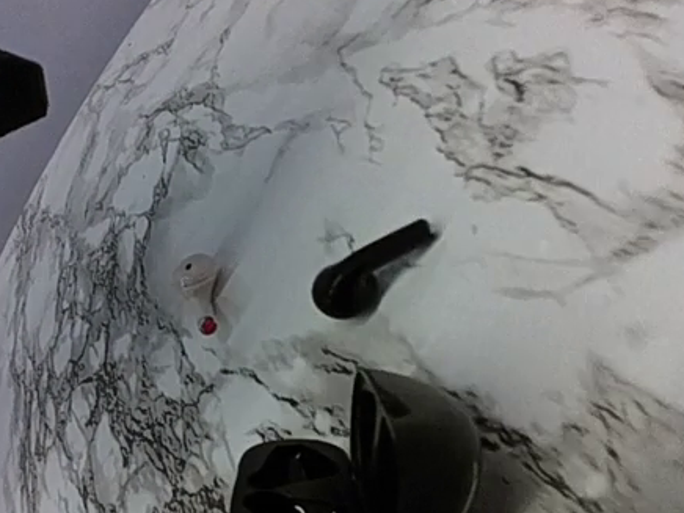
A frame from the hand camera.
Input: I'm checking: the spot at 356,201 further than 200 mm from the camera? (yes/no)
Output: no
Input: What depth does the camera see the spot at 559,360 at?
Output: approx. 9.6 cm
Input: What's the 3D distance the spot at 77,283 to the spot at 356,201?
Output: approx. 19.5 cm
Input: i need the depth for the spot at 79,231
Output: approx. 30.6 cm
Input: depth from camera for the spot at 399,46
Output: approx. 16.9 cm
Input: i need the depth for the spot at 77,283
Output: approx. 27.3 cm
